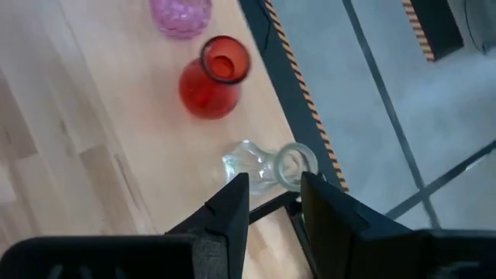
Treating the image as a 2D array with row 0 at the bottom, is the red vase seen at (x=214, y=74) in a higher-numbered row than the pink vase seen at (x=181, y=15)?
no
Would a rightward sideways sweep of the gripper, in the camera's view, be the direction that could clip the pink vase seen at (x=181, y=15)?
no
